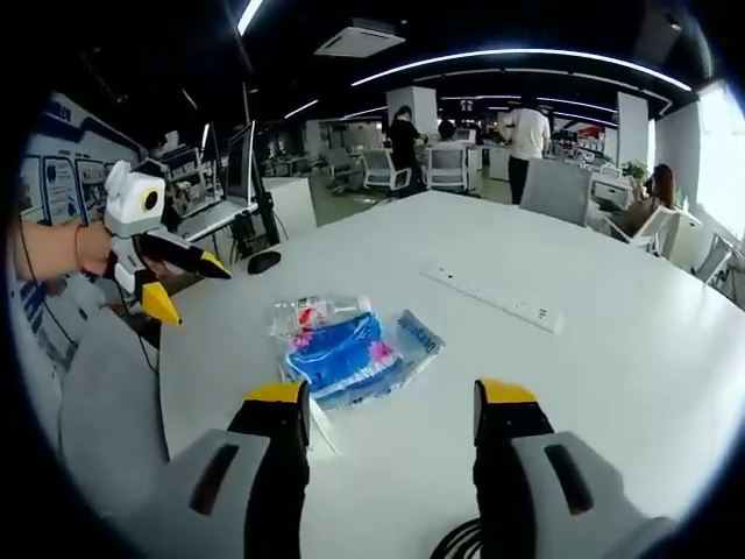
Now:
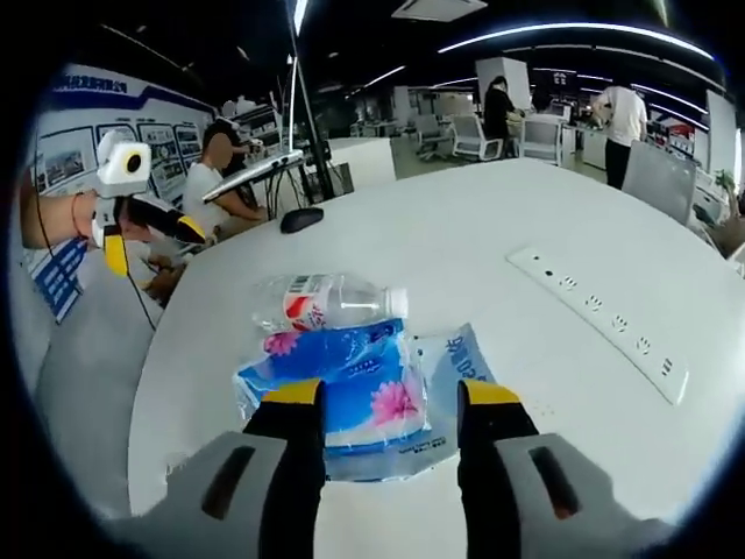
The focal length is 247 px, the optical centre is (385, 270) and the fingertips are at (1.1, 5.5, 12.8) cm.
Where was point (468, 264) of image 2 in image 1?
[397, 279]
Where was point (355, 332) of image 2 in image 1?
[346, 324]
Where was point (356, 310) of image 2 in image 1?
[342, 312]
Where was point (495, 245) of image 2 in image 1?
[411, 263]
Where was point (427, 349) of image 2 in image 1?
[386, 326]
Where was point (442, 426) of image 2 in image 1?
[409, 356]
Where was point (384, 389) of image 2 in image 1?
[373, 345]
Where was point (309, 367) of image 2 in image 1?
[322, 349]
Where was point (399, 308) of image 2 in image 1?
[366, 307]
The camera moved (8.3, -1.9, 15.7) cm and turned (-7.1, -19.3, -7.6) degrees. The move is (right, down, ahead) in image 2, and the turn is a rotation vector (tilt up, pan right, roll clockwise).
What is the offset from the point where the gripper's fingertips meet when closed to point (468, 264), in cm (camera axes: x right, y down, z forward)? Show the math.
Same point in image 1: (397, 279)
Lens distortion: too large to triangulate
Depth by eye ≈ 30.3 cm
Right of the camera ≈ 10.6 cm
Down from the camera ≈ -0.8 cm
From the fingertips = (right, down, depth) - fingertips = (10.6, -0.8, 30.3) - (1.1, 5.5, 12.8) = (9.5, -6.3, 17.5) cm
Is that point where the fingertips would close? no
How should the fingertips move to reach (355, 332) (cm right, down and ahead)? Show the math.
Same point in image 1: (346, 324)
Lens distortion: small
Without the rotation = (346, 324) rotated by (7.1, 19.3, 7.6) degrees = (425, 292)
Parallax in x = 425 - 355 = 70 px
Pixels from centre = 425 - 385 = 40 px
Depth = (focal length * move right - pixels from centre * move ahead) / parallax = (247 * 8.3 - 40 * 15.7) / 70 = (2050.1 - 628) / 70 = 1422.1 / 70 = 20.3 cm
Right of the camera = (x - centre x) * depth / focal length = (355 - 385) * 20.3 / 247 = -2.5 cm
Down from the camera = (y - centre y) * depth / focal length = (332 - 270) * 20.3 / 247 = 5.1 cm
From the fingertips = (right, down, depth) - fingertips = (-2.5, 5.1, 20.3) - (1.1, 5.5, 12.8) = (-3.6, -0.4, 7.5) cm
Is that point where the fingertips would close? no
